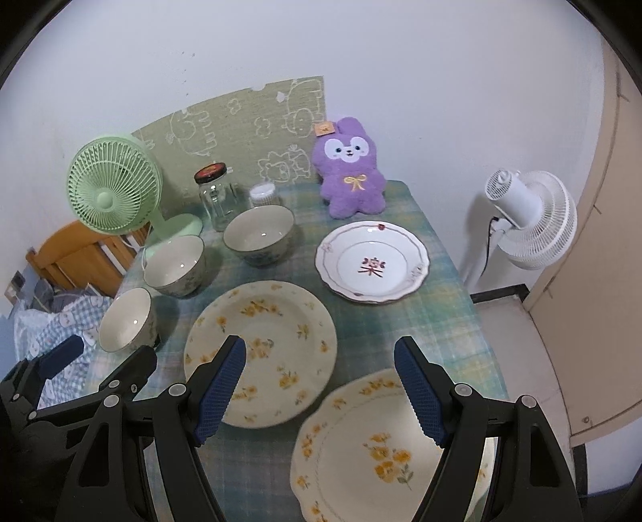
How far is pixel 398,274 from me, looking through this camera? 373 millimeters
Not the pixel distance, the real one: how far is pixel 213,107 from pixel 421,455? 708 millimeters
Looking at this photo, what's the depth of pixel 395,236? 409 millimeters
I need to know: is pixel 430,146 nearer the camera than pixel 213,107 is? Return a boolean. false
